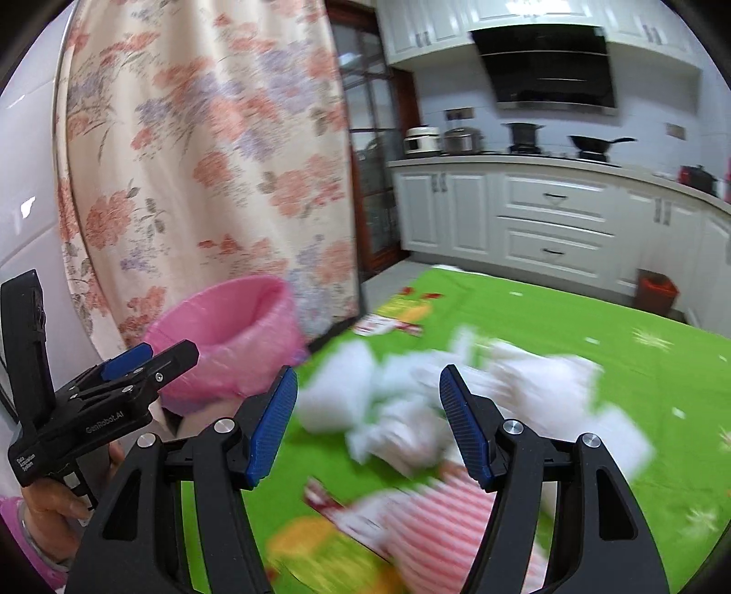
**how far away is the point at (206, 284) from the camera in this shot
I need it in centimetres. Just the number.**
51.0

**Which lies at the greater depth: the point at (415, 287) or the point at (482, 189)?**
point at (482, 189)

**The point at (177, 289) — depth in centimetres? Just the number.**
46.2

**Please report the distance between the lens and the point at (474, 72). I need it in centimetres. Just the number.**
149.6

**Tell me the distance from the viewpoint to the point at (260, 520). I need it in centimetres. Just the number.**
16.6

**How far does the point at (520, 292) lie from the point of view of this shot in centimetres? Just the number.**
39.4

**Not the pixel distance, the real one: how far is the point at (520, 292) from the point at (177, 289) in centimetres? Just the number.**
61.5

